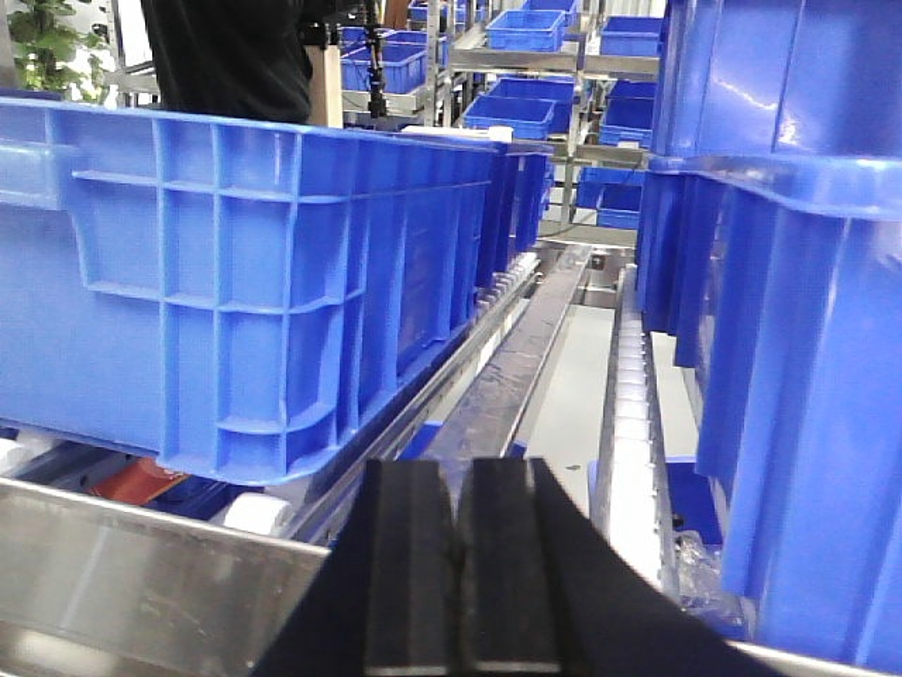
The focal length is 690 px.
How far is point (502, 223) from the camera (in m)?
0.802
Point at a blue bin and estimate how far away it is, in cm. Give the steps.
Pixel: (255, 270)
Edge pixels: (237, 482), (272, 124)
Apparent size = √((272 − 237)² + (482 − 124)²) = 360 px
Real size ≈ 16.0 cm
Distance = focal length × real size / apparent size = 690 × 16.0 / 360 = 30.7 cm
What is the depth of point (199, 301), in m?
0.306
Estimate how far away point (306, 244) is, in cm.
30.4
